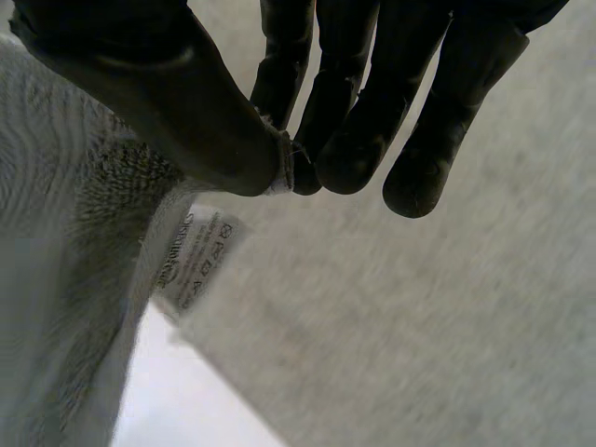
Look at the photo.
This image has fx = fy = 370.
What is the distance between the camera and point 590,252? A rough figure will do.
That's 23 inches.

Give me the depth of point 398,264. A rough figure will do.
Roughly 25 inches from the viewpoint.

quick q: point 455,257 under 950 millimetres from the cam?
yes

